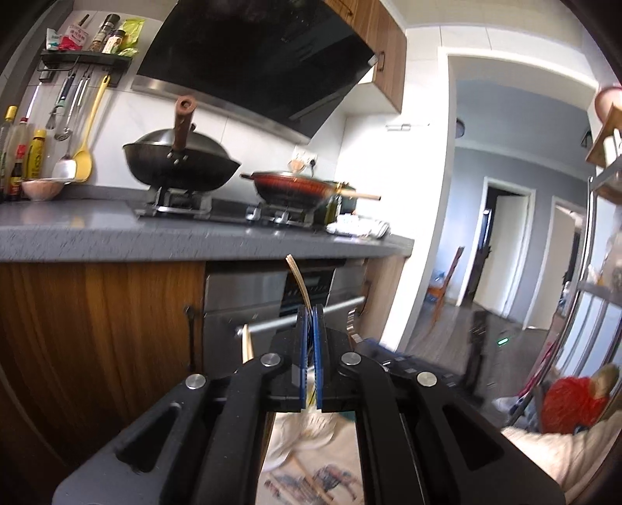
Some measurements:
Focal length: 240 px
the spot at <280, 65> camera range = 73.2 centimeters.
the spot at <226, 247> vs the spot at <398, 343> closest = The spot at <226, 247>.
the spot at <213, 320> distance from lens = 43.4 centimeters.
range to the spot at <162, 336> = 35.4 centimeters.
